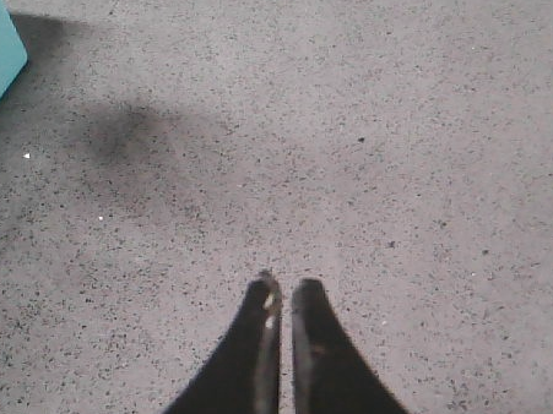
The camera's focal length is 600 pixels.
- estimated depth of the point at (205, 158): 46.6 centimetres.
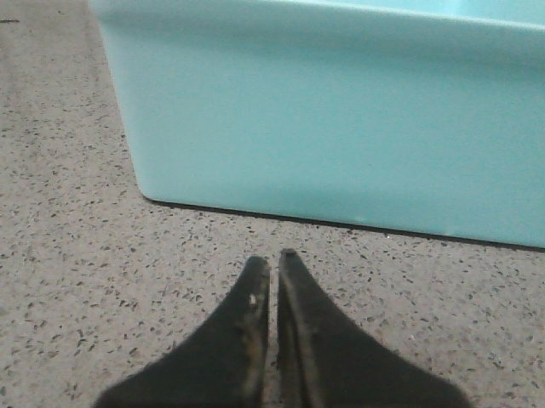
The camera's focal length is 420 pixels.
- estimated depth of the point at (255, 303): 8.5 centimetres.
